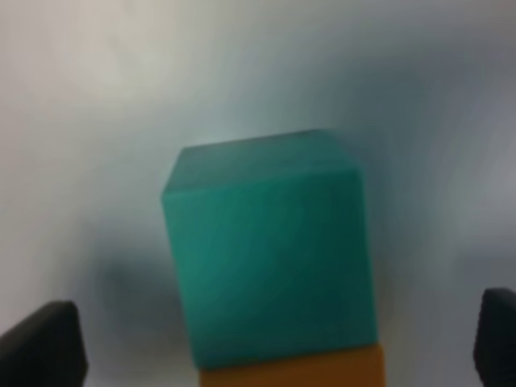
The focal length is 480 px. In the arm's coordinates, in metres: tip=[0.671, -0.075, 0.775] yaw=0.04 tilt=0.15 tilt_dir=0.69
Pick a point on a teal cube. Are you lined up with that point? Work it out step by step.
Teal cube: at (270, 250)
Spot straight below the gripper: (275, 321)
Gap right in the picture ≈ -0.003 m
Gap up in the picture ≈ 0.022 m
Picture right, in the arm's axes = (cos(yaw), sin(yaw)) = (cos(0.04), sin(0.04)) = (0.999, 0.040)
Picture up, in the arm's axes = (-sin(yaw), cos(yaw)) = (-0.040, 0.999)
Move = gap right * picture right + gap up * picture up = -0.003 * (0.999, 0.040) + 0.022 * (-0.040, 0.999) = (-0.004, 0.022) m
New position = tip + move = (0.671, -0.075) + (-0.004, 0.022) = (0.667, -0.053) m
Distance to move = sqrt((-0.004)^2 + 0.022^2) = 0.022 m
Lined up (within 0.02 m)? 0.022 >= 0.02, so no
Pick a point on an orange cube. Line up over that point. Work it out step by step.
Orange cube: at (294, 372)
Spot straight below the gripper: (275, 321)
Gap right in the picture ≈ 0.003 m
Gap up in the picture ≈ -0.006 m
Picture right, in the arm's axes = (cos(yaw), sin(yaw)) = (cos(0.04), sin(0.04)) = (0.999, 0.040)
Picture up, in the arm's axes = (-sin(yaw), cos(yaw)) = (-0.040, 0.999)
Move = gap right * picture right + gap up * picture up = 0.003 * (0.999, 0.040) + (-0.006) * (-0.040, 0.999) = (0.003, -0.006) m
New position = tip + move = (0.671, -0.075) + (0.003, -0.006) = (0.674, -0.081) m
Distance to move = sqrt(0.003^2 + (-0.006)^2) = 0.007 m
Lined up before moving (within 0.02 m)? 0.007 < 0.02, so yes
